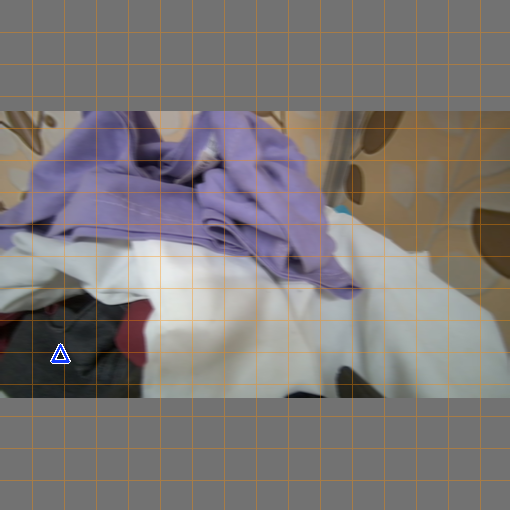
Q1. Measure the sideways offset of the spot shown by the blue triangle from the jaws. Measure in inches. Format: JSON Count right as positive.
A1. {"right_in": -6.1}

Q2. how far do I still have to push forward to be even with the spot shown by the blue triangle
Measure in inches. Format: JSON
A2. {"result_in": 2.2}

